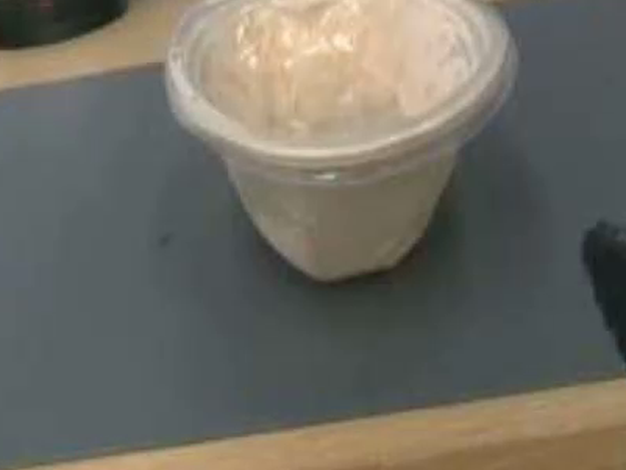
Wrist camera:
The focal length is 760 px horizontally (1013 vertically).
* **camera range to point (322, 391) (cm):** 27.5
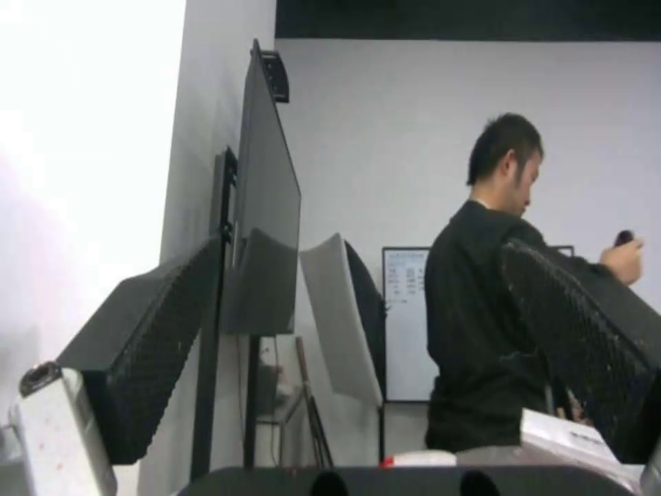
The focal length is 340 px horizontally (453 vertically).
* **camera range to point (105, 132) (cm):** 84.7
